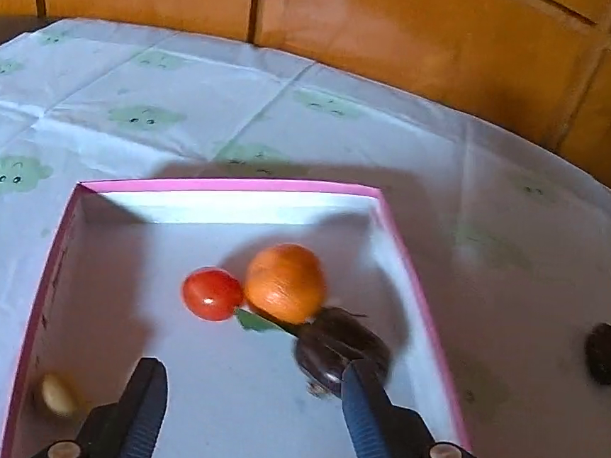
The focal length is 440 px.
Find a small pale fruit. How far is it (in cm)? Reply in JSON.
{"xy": [58, 395], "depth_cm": 16.1}
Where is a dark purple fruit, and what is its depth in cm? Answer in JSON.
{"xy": [338, 351], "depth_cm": 17.7}
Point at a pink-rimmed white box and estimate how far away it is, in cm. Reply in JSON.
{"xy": [419, 297], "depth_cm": 20.7}
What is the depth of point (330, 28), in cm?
44.3
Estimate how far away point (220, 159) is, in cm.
31.1
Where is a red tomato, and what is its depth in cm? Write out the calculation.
Location: (211, 293)
Edges: (191, 273), (233, 315)
Size in the image = sqrt((233 - 191)^2 + (315 - 273)^2) = 59 px
Real size ≈ 2.9 cm
Depth = focal length * real size / size in the image = 440 * 2.9 / 59 = 21.6 cm
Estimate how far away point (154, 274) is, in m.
0.23
